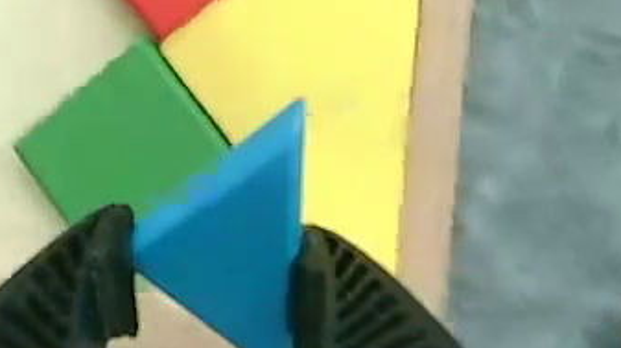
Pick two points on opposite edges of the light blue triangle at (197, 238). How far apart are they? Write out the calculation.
Actual size ≈ 2.3 cm
Endpoints: (133, 236), (299, 242)
Apparent size = √((299 - 133)² + (242 - 236)²) = 166 px
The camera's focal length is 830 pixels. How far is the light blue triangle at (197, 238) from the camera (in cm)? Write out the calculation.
Depth = focal length × actual size / apparent size = 830 × 2.3 / 166 = 11.5 cm
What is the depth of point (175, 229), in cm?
11.4
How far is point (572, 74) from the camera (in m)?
0.16
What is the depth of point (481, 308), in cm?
15.6
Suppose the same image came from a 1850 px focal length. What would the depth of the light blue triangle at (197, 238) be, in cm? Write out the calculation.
Depth = focal length × actual size / apparent size = 1850 × 2.3 / 166 = 25.6 cm
